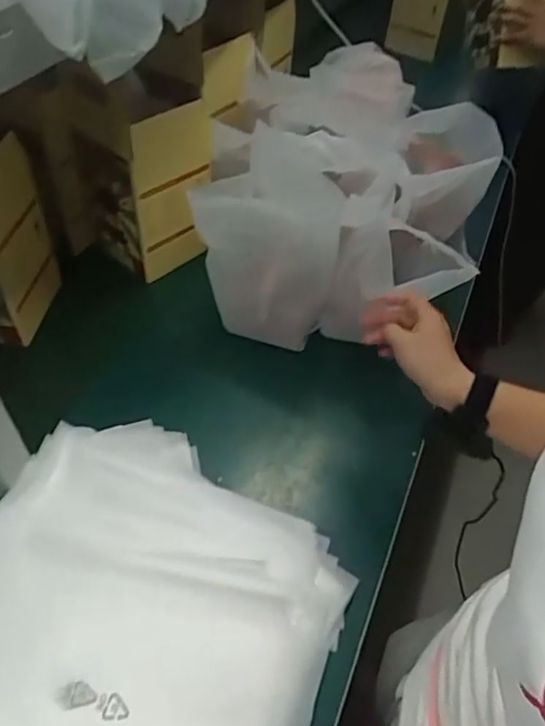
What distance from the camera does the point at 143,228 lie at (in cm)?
86.5

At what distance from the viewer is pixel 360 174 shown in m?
0.85

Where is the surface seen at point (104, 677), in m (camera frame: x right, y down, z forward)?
(-0.160, 0.299, 0.534)

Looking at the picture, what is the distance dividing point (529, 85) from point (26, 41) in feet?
3.59

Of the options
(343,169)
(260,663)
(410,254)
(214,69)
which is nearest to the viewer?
(260,663)

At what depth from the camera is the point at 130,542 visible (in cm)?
60.1

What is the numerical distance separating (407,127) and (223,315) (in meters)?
0.42

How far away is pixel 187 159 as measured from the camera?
105.1 centimetres

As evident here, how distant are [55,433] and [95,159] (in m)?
0.46

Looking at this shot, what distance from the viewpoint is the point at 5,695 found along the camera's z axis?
1.702ft

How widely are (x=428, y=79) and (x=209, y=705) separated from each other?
160.6 cm

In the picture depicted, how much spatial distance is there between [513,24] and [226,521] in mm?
1181

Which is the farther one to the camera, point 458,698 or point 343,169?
point 343,169

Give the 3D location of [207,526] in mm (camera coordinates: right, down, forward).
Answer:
(-71, 179, 616)

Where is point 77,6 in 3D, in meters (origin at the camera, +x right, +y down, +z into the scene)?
(-0.163, -0.298, 0.470)

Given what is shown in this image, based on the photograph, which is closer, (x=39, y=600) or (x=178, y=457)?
(x=39, y=600)

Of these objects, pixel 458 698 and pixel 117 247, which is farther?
pixel 117 247

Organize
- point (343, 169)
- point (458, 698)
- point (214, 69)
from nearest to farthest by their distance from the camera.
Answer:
point (458, 698) < point (343, 169) < point (214, 69)

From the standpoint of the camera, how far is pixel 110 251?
3.106 feet

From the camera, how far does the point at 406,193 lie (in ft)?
2.59

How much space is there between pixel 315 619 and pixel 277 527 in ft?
0.34

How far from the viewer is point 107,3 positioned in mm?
516

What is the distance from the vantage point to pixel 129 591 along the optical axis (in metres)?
0.58
